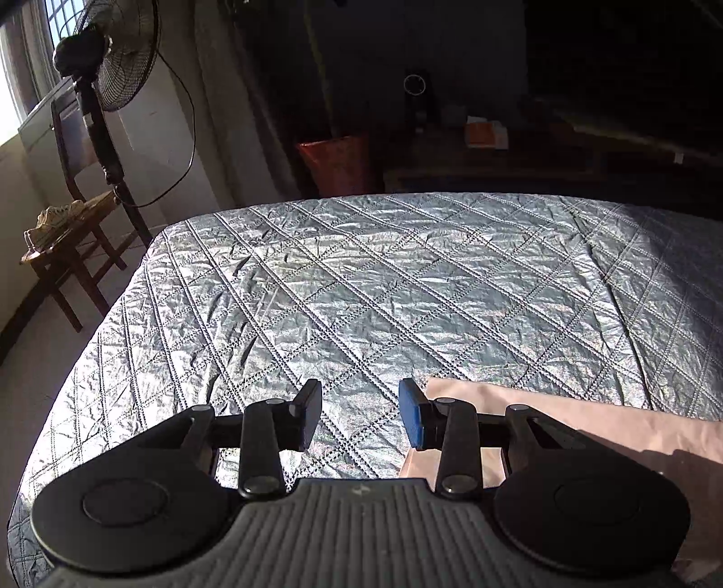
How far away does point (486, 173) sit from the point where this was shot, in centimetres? 79.1 centimetres.
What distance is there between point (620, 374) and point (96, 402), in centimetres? 52.8 centimetres.
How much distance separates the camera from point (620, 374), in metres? 0.218 metres.
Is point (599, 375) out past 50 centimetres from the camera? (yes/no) No.
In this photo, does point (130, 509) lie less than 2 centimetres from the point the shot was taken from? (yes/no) No.
